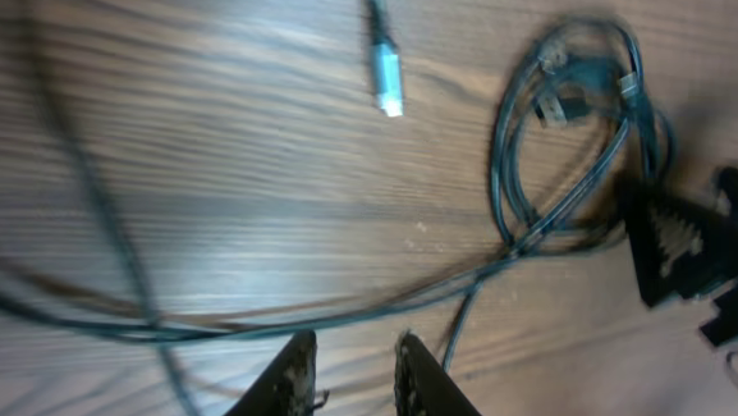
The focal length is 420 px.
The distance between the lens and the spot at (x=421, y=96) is 193 mm.
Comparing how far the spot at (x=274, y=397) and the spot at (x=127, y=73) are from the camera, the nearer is the spot at (x=274, y=397).
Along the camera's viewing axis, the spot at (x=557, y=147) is 236 mm out.
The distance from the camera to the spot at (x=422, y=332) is 258 mm.
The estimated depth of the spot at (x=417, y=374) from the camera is 72 mm.
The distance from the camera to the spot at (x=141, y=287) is 181 mm.
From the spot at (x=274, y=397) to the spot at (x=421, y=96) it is 158 mm.
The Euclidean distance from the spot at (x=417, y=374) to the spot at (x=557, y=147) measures 201 mm.
